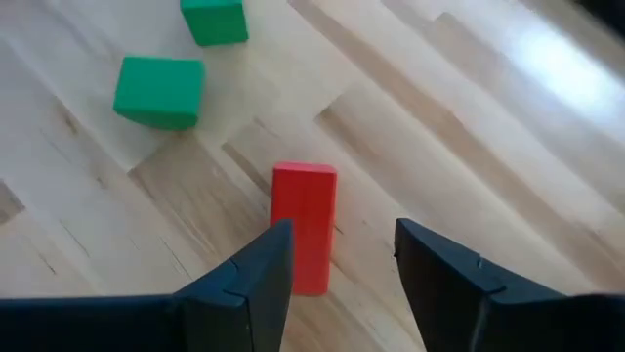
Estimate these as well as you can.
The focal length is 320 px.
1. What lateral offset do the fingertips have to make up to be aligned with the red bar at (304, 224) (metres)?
left by 0.017
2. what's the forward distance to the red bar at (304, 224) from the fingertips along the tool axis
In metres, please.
0.024
